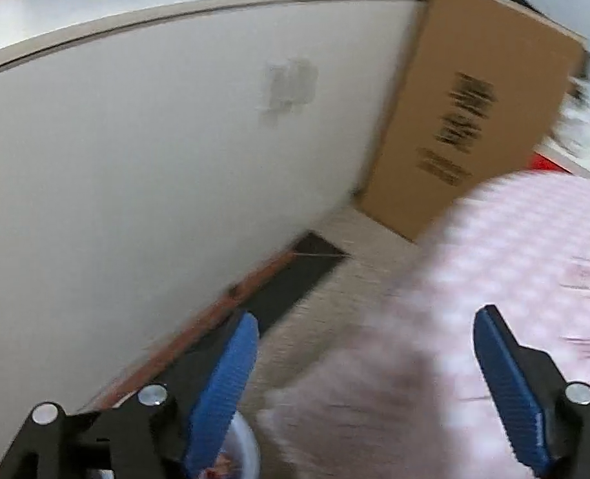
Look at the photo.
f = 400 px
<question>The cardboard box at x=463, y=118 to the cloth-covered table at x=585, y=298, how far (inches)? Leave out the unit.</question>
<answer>33.6</answer>
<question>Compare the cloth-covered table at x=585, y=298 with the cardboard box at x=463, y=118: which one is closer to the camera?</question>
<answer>cloth-covered table</answer>
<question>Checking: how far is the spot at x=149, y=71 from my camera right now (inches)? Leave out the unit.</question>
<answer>18.2</answer>
